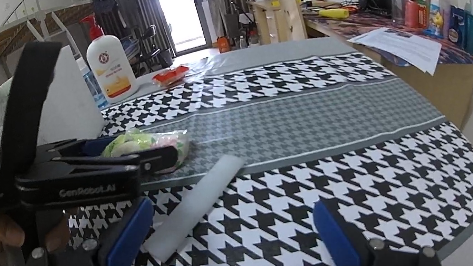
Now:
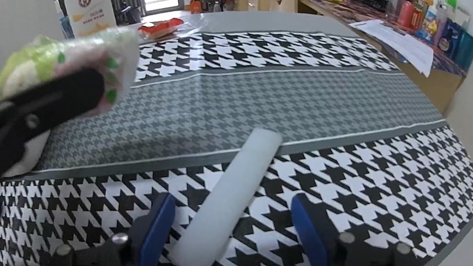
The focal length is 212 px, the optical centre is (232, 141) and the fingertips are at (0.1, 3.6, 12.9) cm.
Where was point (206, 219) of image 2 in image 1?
[171, 225]
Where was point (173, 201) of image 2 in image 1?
[153, 211]
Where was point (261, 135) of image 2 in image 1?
[225, 161]
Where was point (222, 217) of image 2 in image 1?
[185, 222]
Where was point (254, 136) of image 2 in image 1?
[220, 162]
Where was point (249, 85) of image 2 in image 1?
[231, 119]
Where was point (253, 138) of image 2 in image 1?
[218, 164]
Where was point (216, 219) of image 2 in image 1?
[180, 224]
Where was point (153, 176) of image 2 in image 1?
[148, 194]
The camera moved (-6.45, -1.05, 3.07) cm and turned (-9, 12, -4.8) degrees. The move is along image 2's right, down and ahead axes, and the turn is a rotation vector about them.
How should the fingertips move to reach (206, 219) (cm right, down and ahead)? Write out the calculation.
Match in image 1: (171, 225)
Lens distortion: too large to triangulate
Depth by eye ≈ 11.1 cm
Right of the camera ≈ -1.5 cm
Down from the camera ≈ 4.4 cm
Offset = (right, down, depth) - fingertips = (-1.5, 4.4, 11.1) - (0.1, 3.6, 12.9) = (-1.6, 0.8, -1.8) cm
Between the fingers? yes
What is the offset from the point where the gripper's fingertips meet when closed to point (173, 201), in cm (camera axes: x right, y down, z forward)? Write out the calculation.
Match in image 1: (153, 211)
Lens distortion: too large to triangulate
Depth by eye ≈ 11.0 cm
Right of the camera ≈ -3.2 cm
Down from the camera ≈ 3.3 cm
Offset = (right, down, depth) - fingertips = (-3.2, 3.3, 11.0) - (0.1, 3.6, 12.9) = (-3.3, -0.3, -1.9) cm
Between the fingers? maybe
